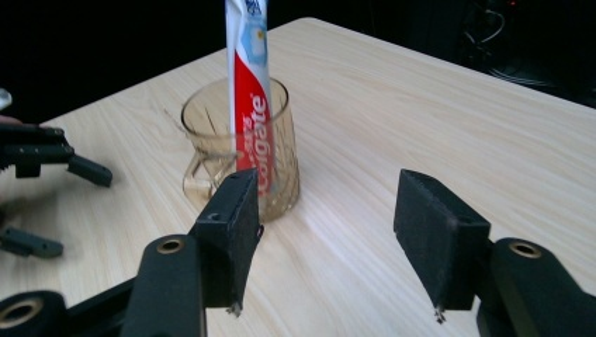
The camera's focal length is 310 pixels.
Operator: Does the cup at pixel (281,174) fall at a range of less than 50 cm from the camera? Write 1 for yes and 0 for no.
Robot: 1
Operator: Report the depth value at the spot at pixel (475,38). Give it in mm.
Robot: 1310
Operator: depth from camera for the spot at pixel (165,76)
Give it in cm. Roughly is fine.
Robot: 49
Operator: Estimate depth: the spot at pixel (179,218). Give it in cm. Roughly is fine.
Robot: 28
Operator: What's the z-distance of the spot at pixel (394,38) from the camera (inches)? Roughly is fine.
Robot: 54
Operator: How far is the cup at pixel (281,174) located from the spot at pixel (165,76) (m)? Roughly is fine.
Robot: 0.35
